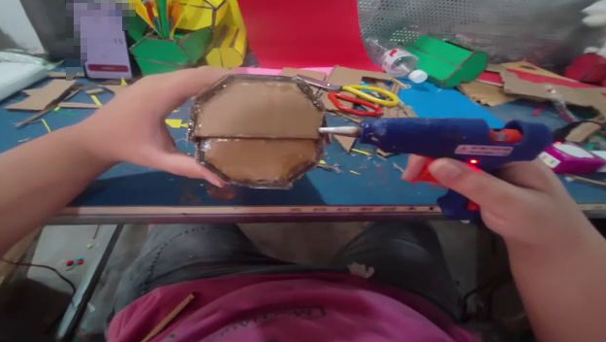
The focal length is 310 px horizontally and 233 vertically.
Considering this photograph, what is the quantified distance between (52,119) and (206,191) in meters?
0.267

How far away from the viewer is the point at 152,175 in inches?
12.43

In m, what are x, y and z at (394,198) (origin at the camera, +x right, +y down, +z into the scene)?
(0.100, 0.038, 0.363)

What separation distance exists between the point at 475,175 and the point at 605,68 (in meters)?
0.934

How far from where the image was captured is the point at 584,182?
0.432 meters

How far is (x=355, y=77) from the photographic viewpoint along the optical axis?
59.1cm

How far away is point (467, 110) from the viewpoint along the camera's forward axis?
562 millimetres

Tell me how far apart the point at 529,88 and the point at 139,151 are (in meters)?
0.744

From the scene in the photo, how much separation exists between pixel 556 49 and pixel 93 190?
1.273 meters

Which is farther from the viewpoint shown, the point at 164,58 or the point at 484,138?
the point at 164,58

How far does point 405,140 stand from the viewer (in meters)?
0.183

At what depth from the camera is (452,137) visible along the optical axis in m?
0.180

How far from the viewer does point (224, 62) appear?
55.6 cm

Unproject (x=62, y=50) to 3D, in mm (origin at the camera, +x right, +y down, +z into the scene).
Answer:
(-465, -305, 526)

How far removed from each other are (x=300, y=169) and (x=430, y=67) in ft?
1.941

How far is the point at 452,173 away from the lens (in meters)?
0.189

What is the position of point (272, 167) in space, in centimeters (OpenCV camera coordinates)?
(-2.0, -0.3, 19.7)

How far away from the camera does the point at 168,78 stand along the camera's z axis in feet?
0.699

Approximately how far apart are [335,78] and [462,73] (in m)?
0.255
